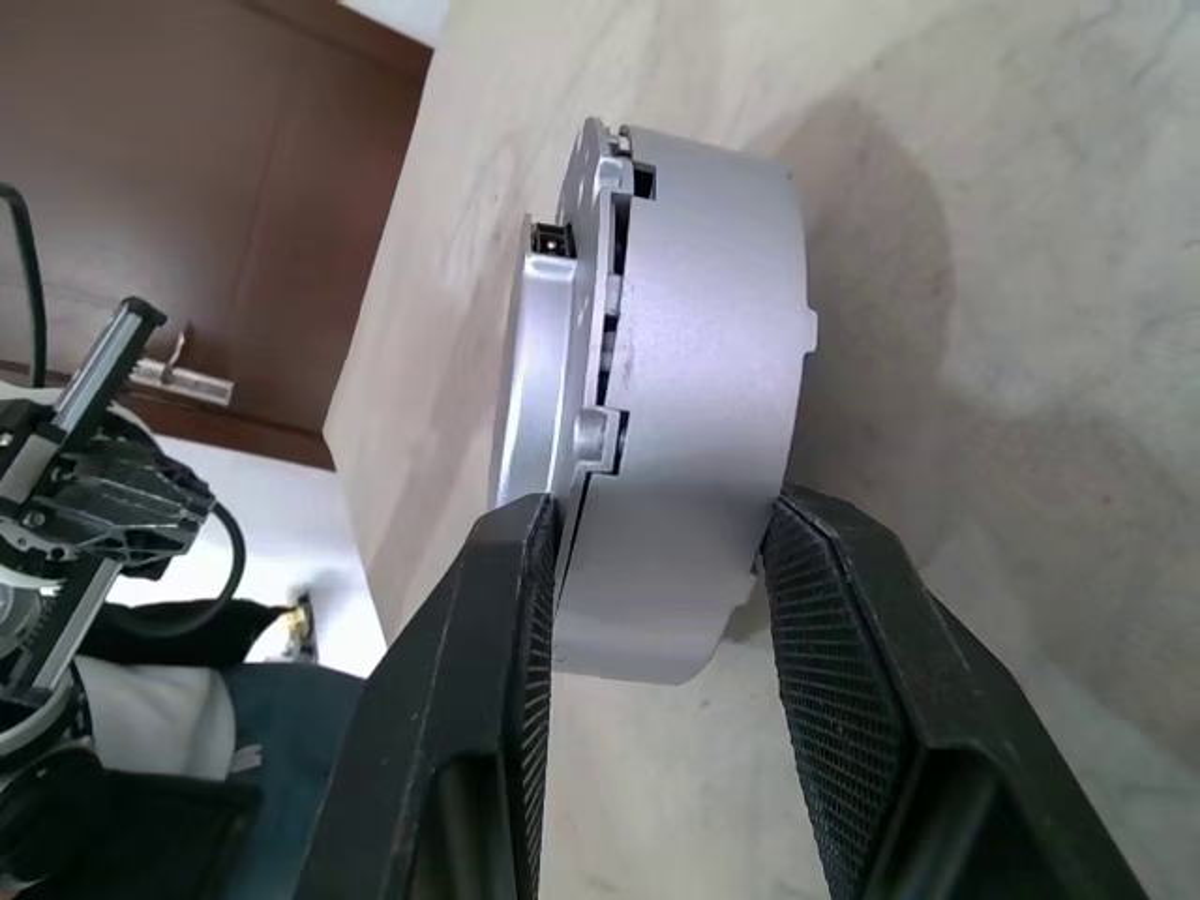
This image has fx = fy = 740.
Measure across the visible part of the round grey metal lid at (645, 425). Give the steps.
True size ~ 8.0 cm
Edge pixels: (604, 676), (693, 143)
Apparent size = sqrt((693 - 604)**2 + (676 - 143)**2) = 540 px
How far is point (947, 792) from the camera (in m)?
0.06
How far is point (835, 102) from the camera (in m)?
0.14
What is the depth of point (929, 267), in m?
0.11
